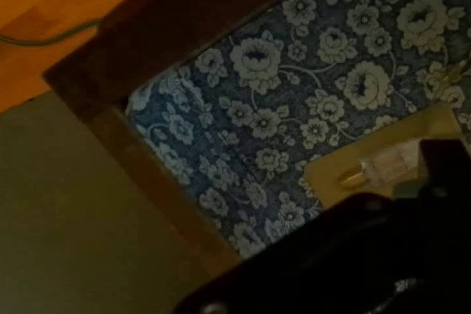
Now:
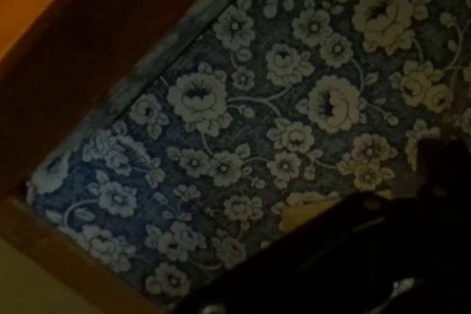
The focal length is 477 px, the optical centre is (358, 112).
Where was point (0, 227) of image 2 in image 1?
[99, 130]
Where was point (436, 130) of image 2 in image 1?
[446, 124]
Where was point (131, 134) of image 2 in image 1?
[192, 80]
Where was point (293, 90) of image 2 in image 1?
[336, 67]
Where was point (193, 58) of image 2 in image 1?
[260, 26]
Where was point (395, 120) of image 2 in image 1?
[414, 109]
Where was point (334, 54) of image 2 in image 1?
[376, 44]
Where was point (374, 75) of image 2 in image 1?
[405, 68]
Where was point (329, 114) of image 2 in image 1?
[361, 93]
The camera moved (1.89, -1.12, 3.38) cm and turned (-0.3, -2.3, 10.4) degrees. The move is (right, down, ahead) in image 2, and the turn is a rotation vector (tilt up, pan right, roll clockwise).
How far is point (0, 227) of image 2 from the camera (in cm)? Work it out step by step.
Same point in image 1: (99, 130)
Lens distortion: small
With the camera's turn undone = (99, 130) rotated by (0.3, 2.3, -10.4) degrees = (130, 171)
Parallax in x = 130 - 0 = 130 px
Pixels from centre = 130 - 358 = -228 px
Depth = (focal length · move right - pixels from centre · move ahead) / parallax = (477 · 1.89 - (-228) · 3.38) / 130 = (901.53 - (-770.64)) / 130 = 1672.17 / 130 = 12.9 cm
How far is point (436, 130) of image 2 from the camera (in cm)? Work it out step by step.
Same point in image 1: (446, 124)
Lens distortion: small
With the camera's turn undone = (446, 124) rotated by (0.3, 2.3, -10.4) degrees = (466, 104)
Parallax in x = 466 - 436 = 30 px
Pixels from centre = 466 - 358 = 108 px
Depth = (focal length · move right - pixels from centre · move ahead) / parallax = (477 · 1.89 - 108 · 3.38) / 30 = (901.53 - 365.04) / 30 = 536.49 / 30 = 17.9 cm
